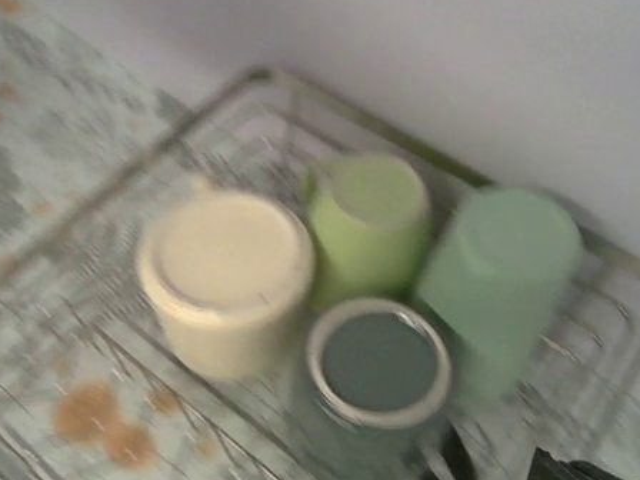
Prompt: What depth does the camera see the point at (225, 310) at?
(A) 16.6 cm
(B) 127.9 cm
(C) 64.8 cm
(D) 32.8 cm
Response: D

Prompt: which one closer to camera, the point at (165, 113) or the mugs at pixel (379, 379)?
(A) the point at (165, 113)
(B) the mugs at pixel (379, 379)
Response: B

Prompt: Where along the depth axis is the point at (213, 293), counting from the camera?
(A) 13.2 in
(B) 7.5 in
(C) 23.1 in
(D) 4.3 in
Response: A

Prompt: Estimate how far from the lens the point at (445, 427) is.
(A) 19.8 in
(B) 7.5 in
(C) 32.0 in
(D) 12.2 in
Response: D

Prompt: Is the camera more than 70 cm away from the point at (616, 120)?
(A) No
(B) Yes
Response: A

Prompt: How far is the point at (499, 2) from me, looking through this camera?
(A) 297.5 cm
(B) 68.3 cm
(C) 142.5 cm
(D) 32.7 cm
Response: D

